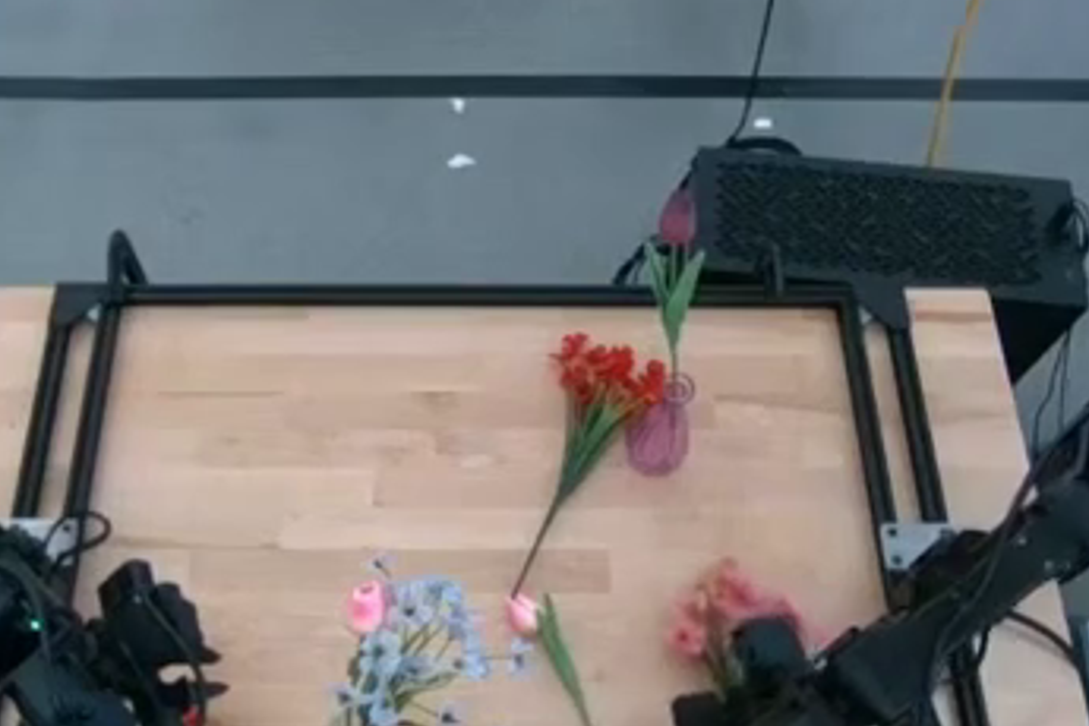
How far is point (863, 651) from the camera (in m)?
0.737
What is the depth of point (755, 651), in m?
0.882
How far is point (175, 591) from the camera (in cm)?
78.6
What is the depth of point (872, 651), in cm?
73.4
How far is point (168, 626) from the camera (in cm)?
77.1
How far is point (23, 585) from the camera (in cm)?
69.6
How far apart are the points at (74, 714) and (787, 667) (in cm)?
58.2
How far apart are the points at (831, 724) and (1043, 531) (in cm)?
20.9
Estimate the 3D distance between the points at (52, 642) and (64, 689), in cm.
3.7
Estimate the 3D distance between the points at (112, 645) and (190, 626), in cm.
6.3
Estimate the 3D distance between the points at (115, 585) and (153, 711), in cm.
11.5
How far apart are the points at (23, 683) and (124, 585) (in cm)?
16.3
